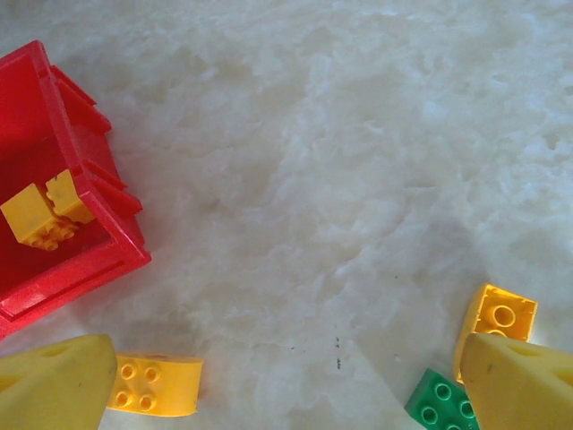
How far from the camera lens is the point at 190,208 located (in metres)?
0.29

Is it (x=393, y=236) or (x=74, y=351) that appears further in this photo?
(x=393, y=236)

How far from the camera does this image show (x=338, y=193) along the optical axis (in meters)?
0.28

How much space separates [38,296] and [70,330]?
4.4 cm

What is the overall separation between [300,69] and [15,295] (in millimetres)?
284

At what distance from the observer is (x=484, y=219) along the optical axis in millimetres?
258

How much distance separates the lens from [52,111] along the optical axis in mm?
240

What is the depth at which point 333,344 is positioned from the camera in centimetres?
24.8

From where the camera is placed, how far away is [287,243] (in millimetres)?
273

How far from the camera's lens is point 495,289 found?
224mm

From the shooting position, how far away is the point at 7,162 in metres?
0.33

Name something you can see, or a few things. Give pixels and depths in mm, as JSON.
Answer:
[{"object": "orange-yellow brick", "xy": [497, 318], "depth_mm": 224}, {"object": "green studded brick", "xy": [439, 399], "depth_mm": 210}]

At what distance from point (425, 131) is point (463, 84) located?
0.178 ft

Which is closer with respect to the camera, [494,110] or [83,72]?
[494,110]

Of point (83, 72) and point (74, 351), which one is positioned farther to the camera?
point (83, 72)

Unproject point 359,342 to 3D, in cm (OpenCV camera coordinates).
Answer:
(5.1, 8.6, 24.5)

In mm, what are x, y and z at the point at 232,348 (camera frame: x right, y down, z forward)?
(-40, 95, 255)

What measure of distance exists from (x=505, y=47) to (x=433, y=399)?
285mm
